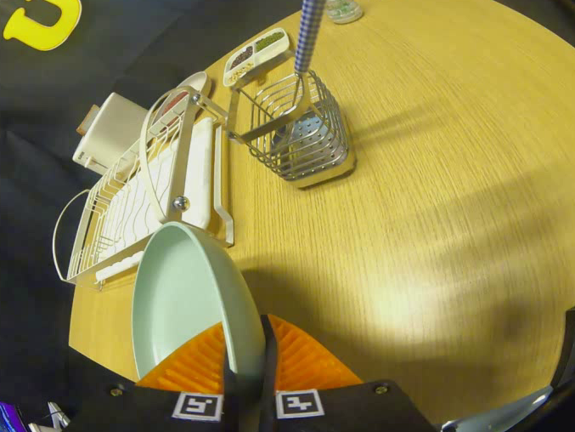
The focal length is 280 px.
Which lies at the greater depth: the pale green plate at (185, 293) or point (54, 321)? point (54, 321)
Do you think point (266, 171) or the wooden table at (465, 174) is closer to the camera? the wooden table at (465, 174)
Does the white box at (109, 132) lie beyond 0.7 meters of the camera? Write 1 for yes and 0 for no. 0
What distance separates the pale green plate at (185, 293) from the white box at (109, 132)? 0.528 meters
